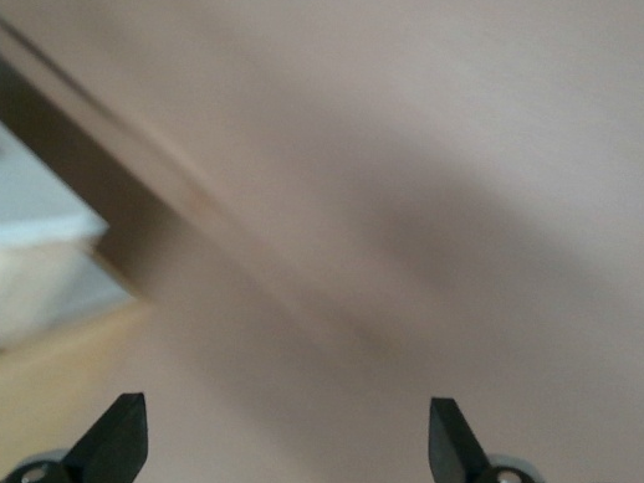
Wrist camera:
Q: Give me the range from the camera to pixel column 226, row 138. Measure in inches.
A: 14.8
Q: how far away is pixel column 343, row 165 from the camera in this shot
Measure in inches.
A: 13.9
Q: Let me know the depth of pixel column 502, row 344. Measure in inches.
A: 13.5
Q: How distant is pixel column 635, row 292 from pixel column 302, row 183? Measure in inches.
A: 9.4
Q: Quick sanity check: pixel column 173, row 250 more than 20 inches out from the camera?
A: No
Q: Please tell me the depth of pixel column 635, row 292 as seen from the camera. Measure in inches.
A: 12.3
Q: How much distance separates the camera from pixel column 479, row 414? Measure in inches.
A: 14.1
